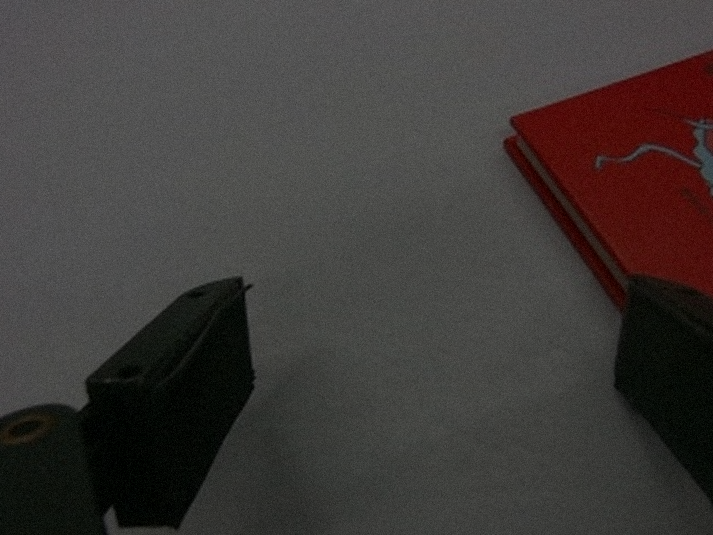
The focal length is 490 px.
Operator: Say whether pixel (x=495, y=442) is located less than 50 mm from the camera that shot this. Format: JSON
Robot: {"value": false}
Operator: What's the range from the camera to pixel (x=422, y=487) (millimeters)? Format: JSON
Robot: {"value_mm": 94}
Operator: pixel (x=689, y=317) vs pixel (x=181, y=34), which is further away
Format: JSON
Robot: {"value": "pixel (x=181, y=34)"}
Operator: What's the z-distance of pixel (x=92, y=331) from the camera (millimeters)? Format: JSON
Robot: {"value_mm": 126}
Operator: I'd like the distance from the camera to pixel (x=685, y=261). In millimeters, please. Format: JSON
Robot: {"value_mm": 96}
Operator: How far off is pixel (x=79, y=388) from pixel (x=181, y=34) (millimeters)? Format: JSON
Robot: {"value_mm": 139}
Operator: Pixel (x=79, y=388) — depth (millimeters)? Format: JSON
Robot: {"value_mm": 118}
